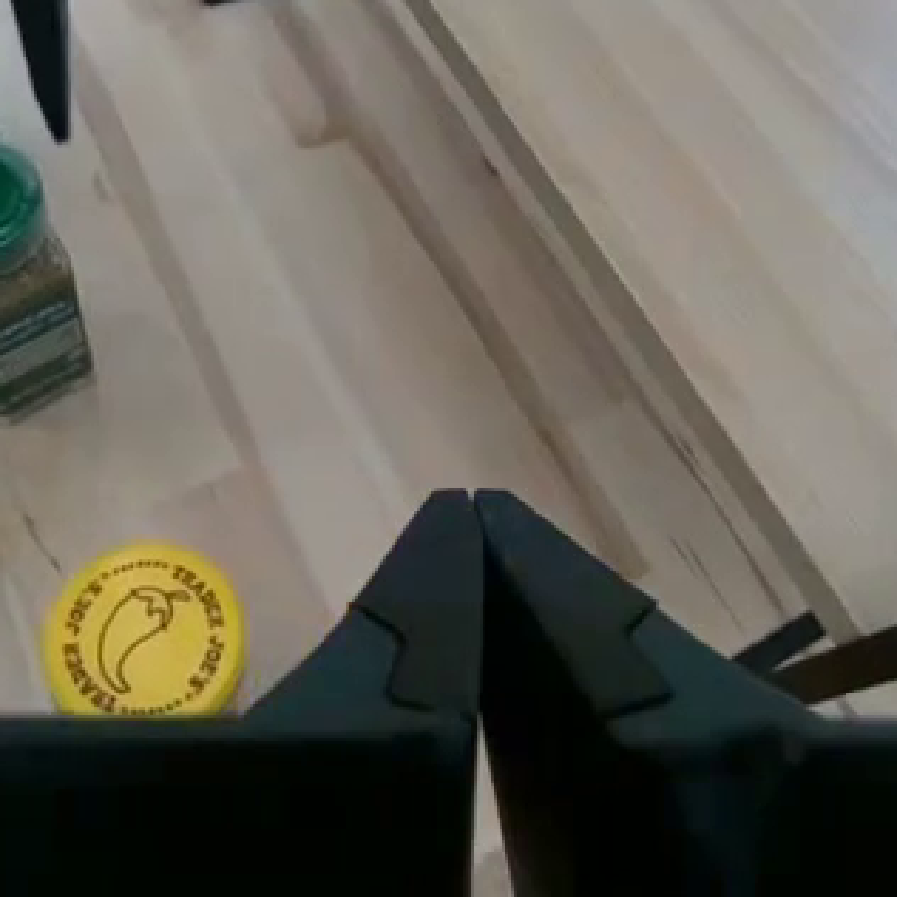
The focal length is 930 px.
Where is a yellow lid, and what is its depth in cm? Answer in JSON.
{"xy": [151, 628], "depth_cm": 22.2}
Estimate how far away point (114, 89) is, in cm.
44.3
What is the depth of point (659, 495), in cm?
39.2
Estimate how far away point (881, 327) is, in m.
0.257
